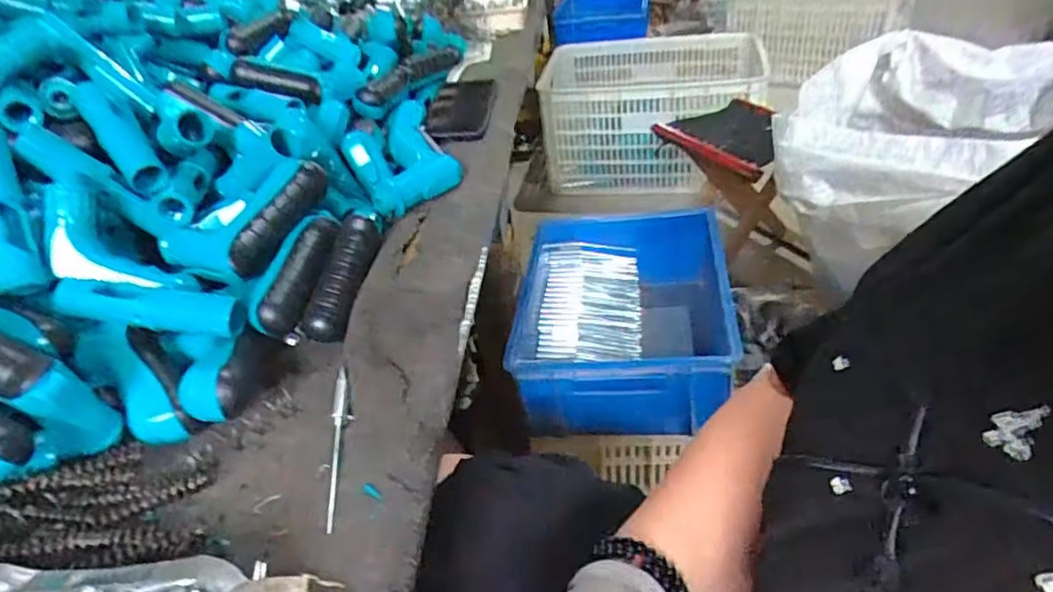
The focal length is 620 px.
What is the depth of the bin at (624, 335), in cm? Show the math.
Endpoints: (504, 353), (742, 353)
Physical span ≈ 32.8 cm
Apparent span = 742 - 504 = 238 px
Distance from the camera = focal length × physical span / apparent span = 620 × 32.8 / 238 = 85.4 cm
